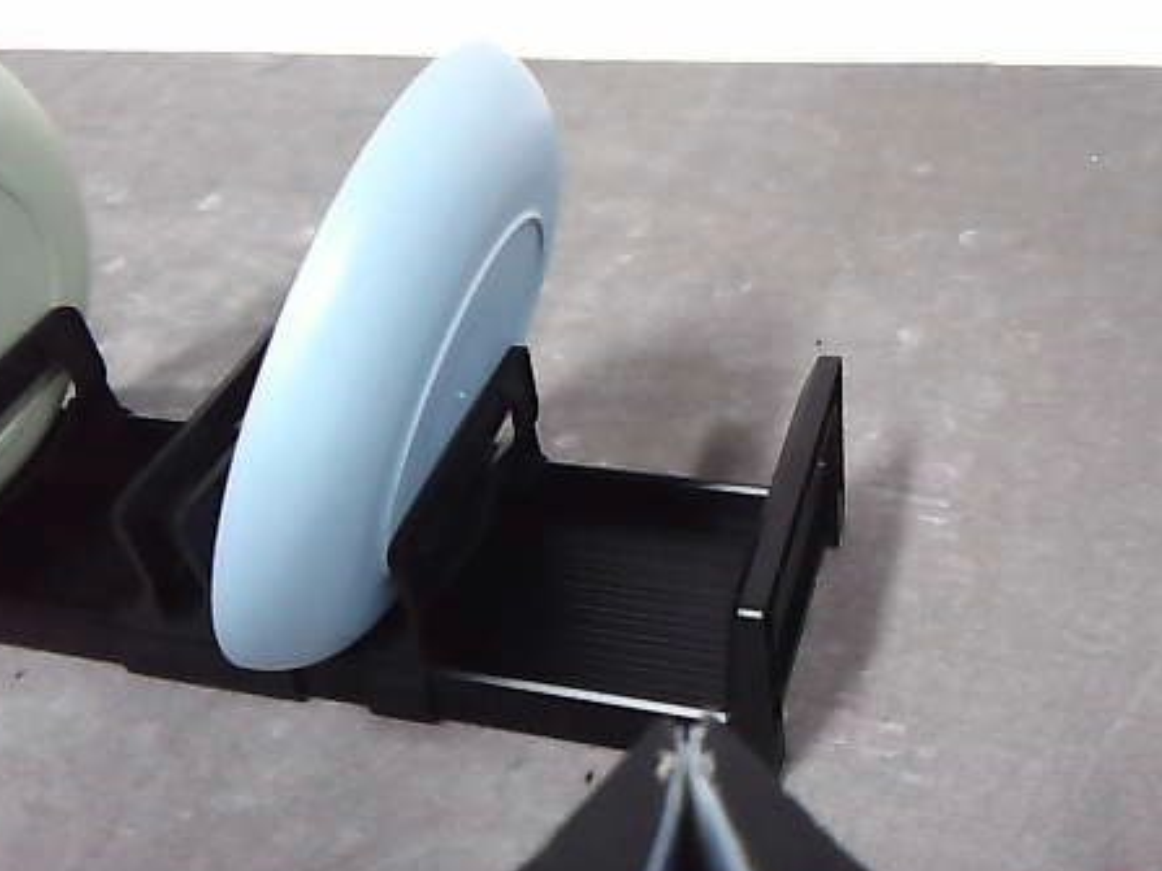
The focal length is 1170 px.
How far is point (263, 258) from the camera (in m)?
0.619
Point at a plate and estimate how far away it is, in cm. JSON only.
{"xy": [417, 284], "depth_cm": 27.8}
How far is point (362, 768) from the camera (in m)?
0.378
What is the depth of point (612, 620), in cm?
40.9
